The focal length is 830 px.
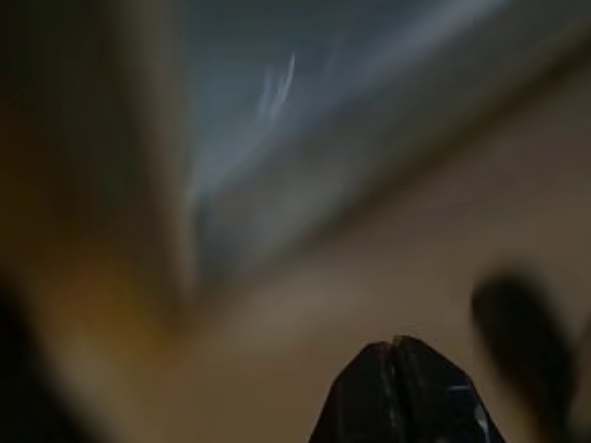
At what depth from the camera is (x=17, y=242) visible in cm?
86.5

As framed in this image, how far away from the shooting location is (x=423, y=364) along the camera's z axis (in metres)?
0.091

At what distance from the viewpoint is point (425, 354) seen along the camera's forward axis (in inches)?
3.70

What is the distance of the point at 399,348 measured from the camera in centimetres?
9.7
